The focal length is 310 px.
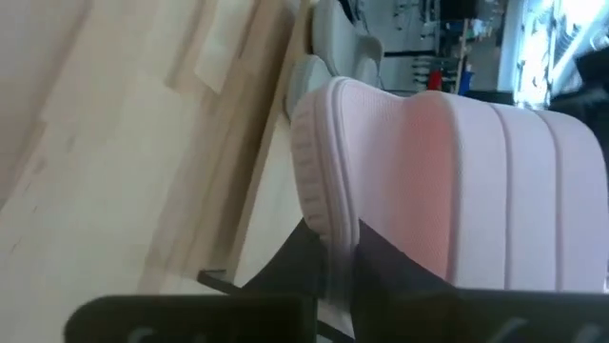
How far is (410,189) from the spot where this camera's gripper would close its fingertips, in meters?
0.046

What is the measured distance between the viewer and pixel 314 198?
3.71 inches

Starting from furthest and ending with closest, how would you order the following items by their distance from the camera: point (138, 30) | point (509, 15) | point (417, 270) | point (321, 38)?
point (509, 15) → point (321, 38) → point (138, 30) → point (417, 270)

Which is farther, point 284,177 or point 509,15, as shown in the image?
point 509,15

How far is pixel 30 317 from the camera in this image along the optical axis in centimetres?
19.6

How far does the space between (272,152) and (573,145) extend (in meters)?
0.256

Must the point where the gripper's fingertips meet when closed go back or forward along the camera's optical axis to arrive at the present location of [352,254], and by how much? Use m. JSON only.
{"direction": "back", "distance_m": 0.025}

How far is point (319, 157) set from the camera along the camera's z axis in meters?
0.095

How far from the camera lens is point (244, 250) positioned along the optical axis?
32.2cm

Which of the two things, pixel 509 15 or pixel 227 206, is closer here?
pixel 227 206

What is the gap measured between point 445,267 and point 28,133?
0.235 meters

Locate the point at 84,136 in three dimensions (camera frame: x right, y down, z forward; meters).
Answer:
(-0.147, -0.025, 0.206)

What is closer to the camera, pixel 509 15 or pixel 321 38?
pixel 321 38

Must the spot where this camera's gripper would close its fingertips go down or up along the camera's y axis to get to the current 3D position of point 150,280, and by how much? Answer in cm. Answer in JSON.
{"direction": "down", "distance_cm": 7.8}

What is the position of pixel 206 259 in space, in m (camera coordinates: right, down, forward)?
(-0.106, 0.096, 0.342)

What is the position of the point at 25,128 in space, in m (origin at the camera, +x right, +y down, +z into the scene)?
(-0.161, -0.026, 0.177)

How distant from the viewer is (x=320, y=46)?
0.358 m

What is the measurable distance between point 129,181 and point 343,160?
8.31 inches

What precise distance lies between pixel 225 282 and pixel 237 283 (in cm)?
1.2

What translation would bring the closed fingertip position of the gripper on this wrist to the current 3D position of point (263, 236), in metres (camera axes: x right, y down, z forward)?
(-0.056, 0.054, 0.247)

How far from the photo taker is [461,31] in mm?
4528

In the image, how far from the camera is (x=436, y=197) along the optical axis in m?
0.134

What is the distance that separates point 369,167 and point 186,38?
221mm

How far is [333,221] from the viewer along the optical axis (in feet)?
0.295

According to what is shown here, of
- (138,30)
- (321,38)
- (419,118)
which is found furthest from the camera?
(321,38)

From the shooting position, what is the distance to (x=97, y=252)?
22.8 cm

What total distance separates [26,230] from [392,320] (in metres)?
0.224
